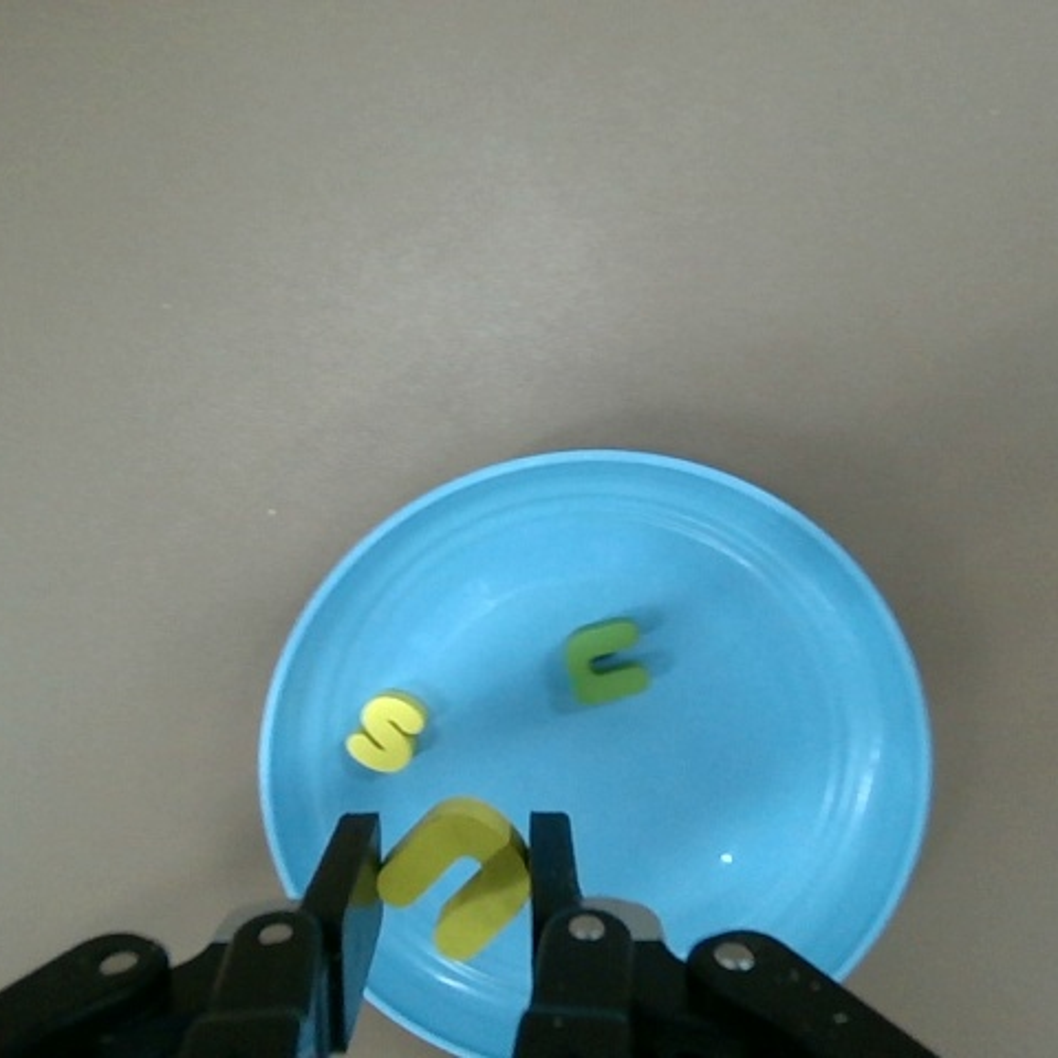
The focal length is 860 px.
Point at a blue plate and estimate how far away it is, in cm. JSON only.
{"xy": [750, 794], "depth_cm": 26.8}
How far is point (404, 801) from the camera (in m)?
0.270
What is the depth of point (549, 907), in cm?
12.6
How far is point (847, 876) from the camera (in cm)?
26.1
